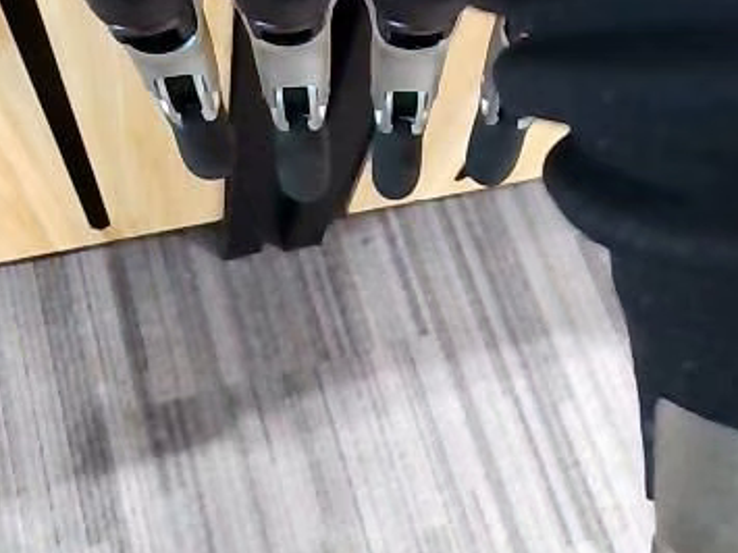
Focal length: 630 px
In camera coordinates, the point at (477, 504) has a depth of 27 in.
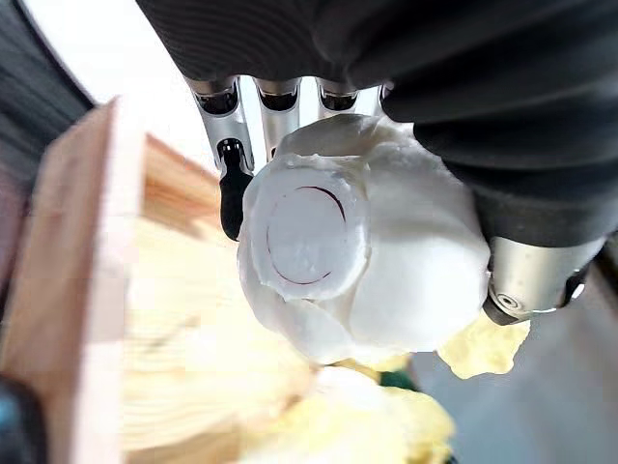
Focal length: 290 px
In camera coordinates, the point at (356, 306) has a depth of 3 in.
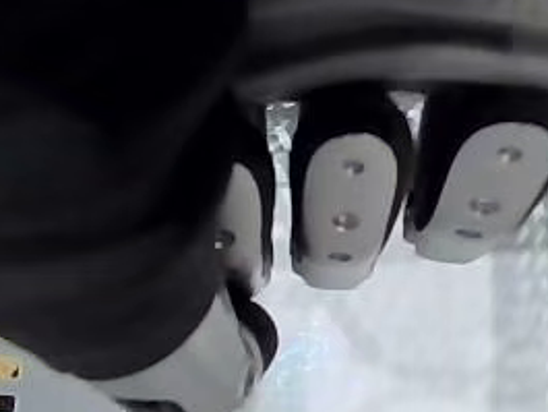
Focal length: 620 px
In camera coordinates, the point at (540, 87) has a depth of 3 in.
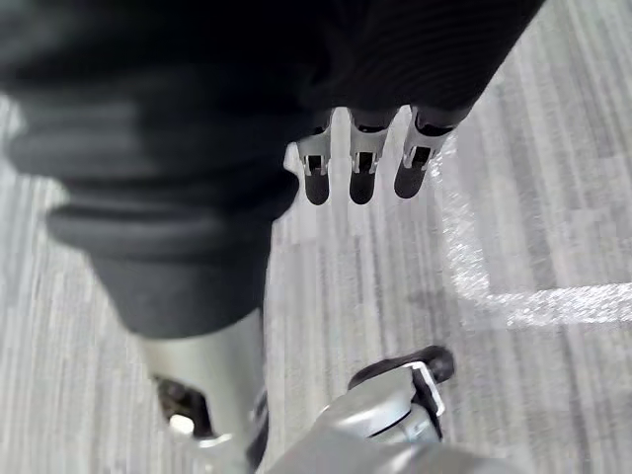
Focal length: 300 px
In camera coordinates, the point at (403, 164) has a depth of 6 in.
